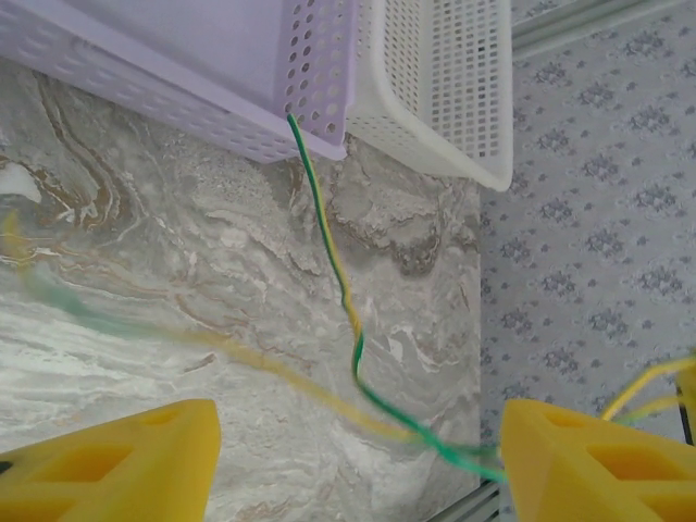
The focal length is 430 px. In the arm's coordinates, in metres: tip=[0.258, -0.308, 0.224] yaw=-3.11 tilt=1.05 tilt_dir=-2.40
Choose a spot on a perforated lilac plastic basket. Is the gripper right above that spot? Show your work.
Perforated lilac plastic basket: at (219, 70)
Spot straight below the gripper: (40, 366)
Gap right in the picture ≈ 0.089 m
Gap up in the picture ≈ 0.206 m
Picture right, in the arm's axes = (cos(yaw), sin(yaw)) = (cos(-3.11), sin(-3.11)) = (-1.000, -0.032)
Picture up, in the arm's axes = (-sin(yaw), cos(yaw)) = (0.032, -1.000)
Move = gap right × picture right + gap up × picture up = 0.089 × (-1.000, -0.032) + 0.206 × (0.032, -1.000) = (-0.082, -0.209) m
Goal = tip + move = (0.258, -0.308) + (-0.082, -0.209) = (0.176, -0.517) m
Length of the move = √((-0.082)² + (-0.209)²) = 0.225 m
Lined up (within 0.02 m)? 0.225 ≥ 0.02, so no
